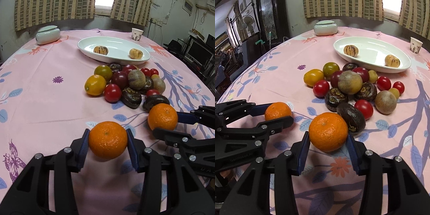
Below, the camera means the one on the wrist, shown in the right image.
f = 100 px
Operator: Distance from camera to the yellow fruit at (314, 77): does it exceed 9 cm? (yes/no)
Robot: yes
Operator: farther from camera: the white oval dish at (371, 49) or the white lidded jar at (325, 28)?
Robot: The white lidded jar sits farther back.
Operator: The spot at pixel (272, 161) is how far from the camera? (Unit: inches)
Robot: Depth: 2.7 in.
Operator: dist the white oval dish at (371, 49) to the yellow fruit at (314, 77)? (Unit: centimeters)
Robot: That's roughly 26.9 cm.
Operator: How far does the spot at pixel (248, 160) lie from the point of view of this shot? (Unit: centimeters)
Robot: 6.6 cm from the camera.
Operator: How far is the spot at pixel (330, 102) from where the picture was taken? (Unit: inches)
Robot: Approximately 6.3 in.
